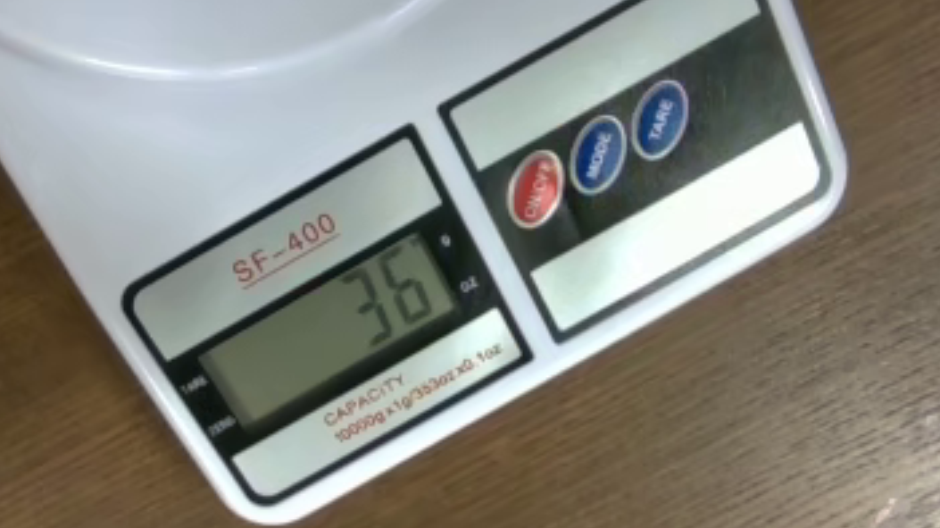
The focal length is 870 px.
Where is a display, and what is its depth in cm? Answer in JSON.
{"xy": [381, 298], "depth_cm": 18.0}
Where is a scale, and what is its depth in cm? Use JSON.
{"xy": [405, 143], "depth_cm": 17.2}
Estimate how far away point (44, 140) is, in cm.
16.4
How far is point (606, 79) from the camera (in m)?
0.173
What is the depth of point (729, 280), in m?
0.203
